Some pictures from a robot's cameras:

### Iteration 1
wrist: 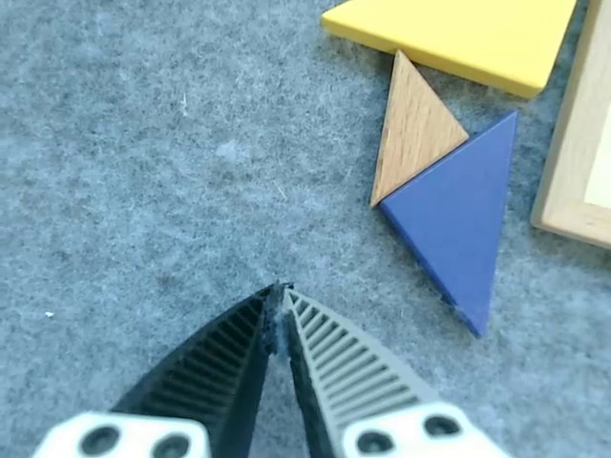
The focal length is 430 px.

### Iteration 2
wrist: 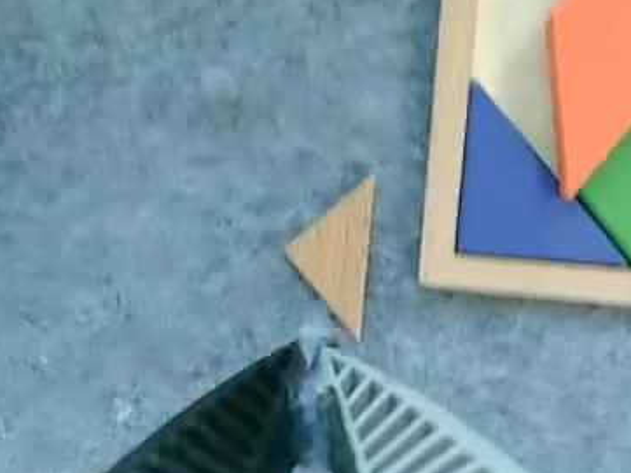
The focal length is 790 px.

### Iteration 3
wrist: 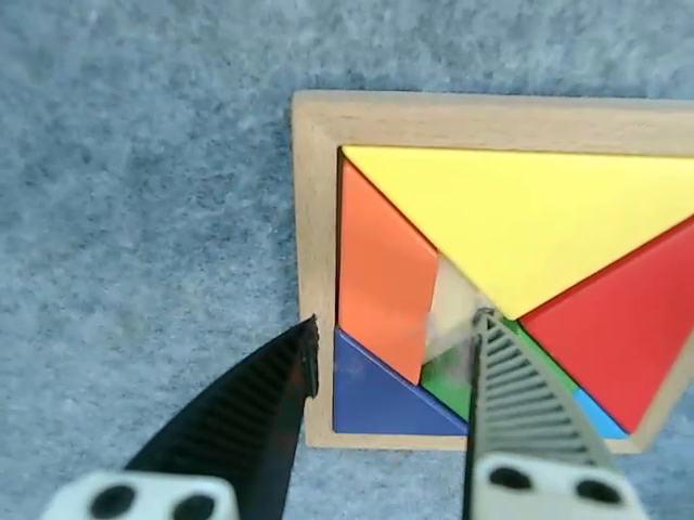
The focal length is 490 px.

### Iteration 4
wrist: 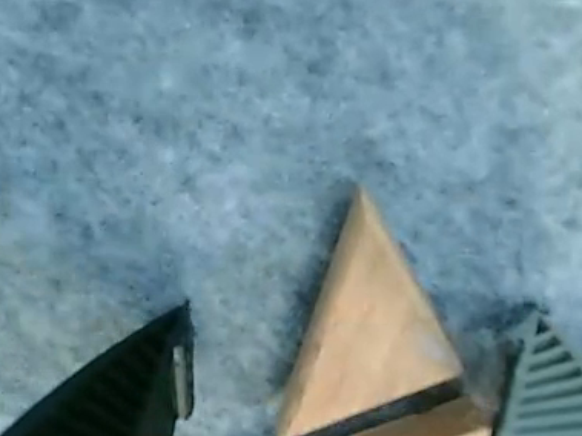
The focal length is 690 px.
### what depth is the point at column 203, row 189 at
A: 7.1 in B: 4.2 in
B

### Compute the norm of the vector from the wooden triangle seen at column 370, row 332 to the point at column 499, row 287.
0.9 in

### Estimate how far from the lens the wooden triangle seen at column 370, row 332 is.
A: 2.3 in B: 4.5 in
B

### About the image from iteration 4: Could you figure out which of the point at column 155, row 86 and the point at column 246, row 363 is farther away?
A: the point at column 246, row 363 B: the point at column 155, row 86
A

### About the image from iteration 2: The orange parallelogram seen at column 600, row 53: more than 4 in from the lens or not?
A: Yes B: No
A

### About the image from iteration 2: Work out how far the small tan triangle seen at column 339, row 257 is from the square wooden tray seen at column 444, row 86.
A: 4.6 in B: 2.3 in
B

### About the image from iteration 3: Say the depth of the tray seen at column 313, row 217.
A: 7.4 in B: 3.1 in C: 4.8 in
C

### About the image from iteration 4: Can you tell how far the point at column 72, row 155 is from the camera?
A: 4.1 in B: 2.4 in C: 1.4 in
A

